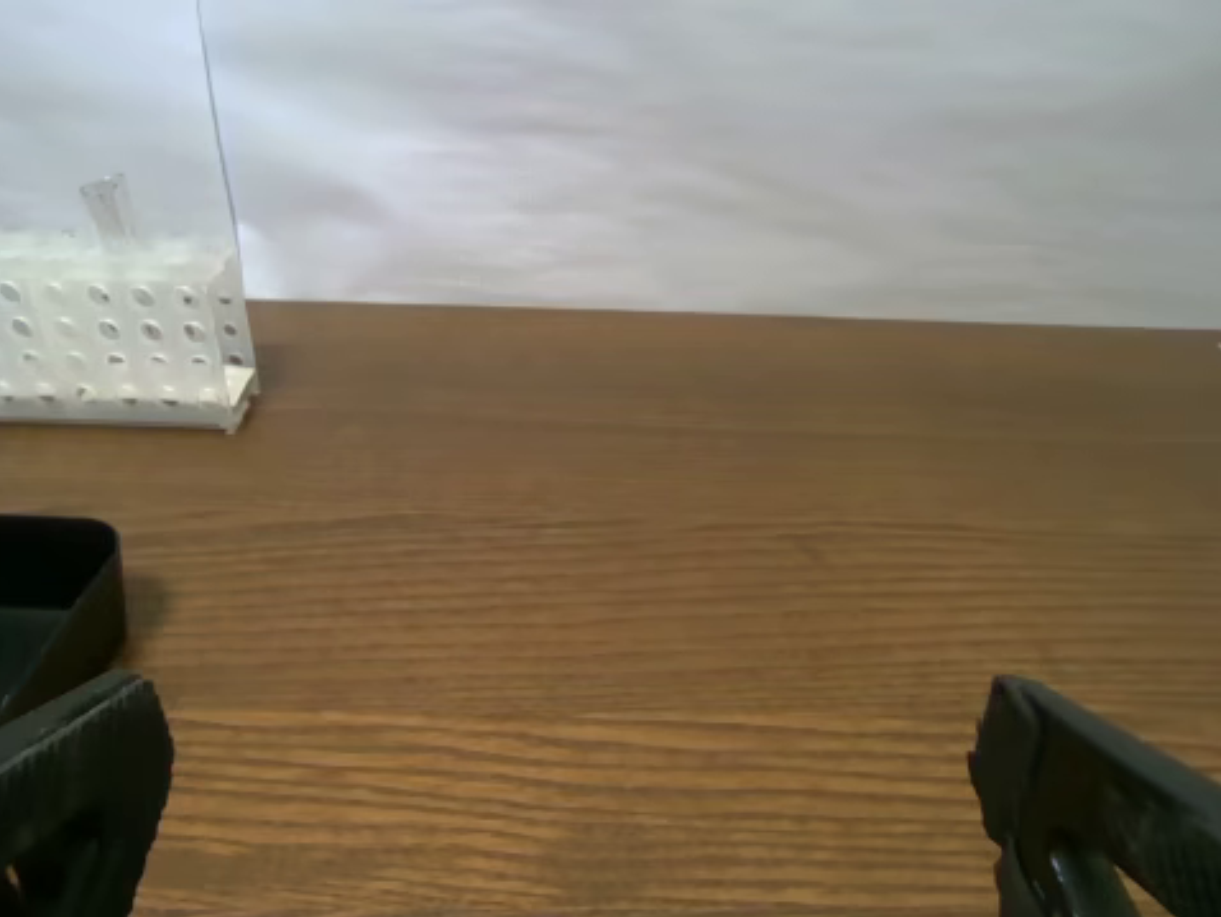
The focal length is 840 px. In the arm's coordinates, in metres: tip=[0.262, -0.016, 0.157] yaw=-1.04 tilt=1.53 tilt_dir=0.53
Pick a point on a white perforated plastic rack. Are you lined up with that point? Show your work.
White perforated plastic rack: pixel (42, 328)
Going straight down, the gripper lands: below the picture
Error right in the picture ≈ -0.276 m
Error up in the picture ≈ 0.331 m
Picture right, in the arm's axes = (cos(yaw), sin(yaw)) = (cos(-1.04), sin(-1.04)) = (0.506, -0.862)
Picture up, in the arm's axes = (-sin(yaw), cos(yaw)) = (0.862, 0.506)
Move = error right × picture right + error up × picture up = -0.276 × (0.506, -0.862) + 0.331 × (0.862, 0.506) = (0.146, 0.405) m
Target = tip + move = (0.262, -0.016) + (0.146, 0.405) = (0.408, 0.389) m
Distance to move = √(0.146² + 0.405²) = 0.431 m
Lined up (within 0.02 m)? 0.431 ≥ 0.02, so no
